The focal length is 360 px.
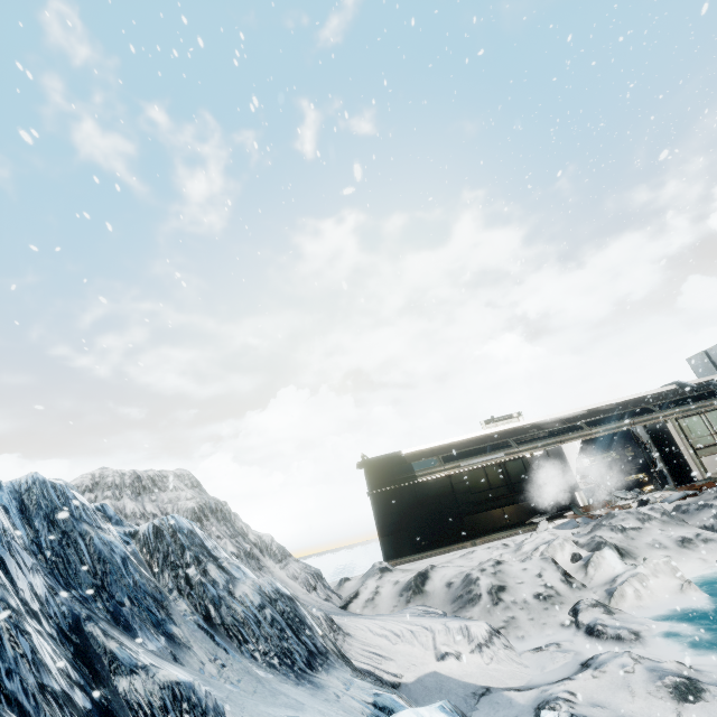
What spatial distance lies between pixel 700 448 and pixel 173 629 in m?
20.8

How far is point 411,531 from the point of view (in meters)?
15.2

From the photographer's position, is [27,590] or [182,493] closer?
[27,590]

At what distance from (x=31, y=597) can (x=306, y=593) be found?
7.49m

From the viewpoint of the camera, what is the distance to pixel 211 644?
467cm

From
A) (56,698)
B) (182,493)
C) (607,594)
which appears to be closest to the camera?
(56,698)

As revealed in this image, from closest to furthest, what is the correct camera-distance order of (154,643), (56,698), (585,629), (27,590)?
1. (56,698)
2. (27,590)
3. (154,643)
4. (585,629)

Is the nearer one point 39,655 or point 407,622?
point 39,655

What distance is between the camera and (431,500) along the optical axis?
51.1 ft

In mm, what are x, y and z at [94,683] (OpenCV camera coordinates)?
(-2616, 3227, 3555)

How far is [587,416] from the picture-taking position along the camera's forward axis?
18.9m

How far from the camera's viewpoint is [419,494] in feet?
51.5

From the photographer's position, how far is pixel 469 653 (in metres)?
6.76

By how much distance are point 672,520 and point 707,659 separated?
7.22 metres

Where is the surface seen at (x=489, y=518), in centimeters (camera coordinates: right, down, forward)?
(553, 677, 1520)

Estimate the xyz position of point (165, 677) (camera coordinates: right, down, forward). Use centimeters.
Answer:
(-201, 331, 373)

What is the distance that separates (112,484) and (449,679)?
30.1ft

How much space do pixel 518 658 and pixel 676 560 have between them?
19.8ft

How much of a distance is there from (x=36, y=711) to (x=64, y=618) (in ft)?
4.93

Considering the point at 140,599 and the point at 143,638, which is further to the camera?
the point at 140,599

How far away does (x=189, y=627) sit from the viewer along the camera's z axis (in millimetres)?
4926

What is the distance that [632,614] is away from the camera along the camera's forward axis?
761cm

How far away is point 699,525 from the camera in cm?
1097
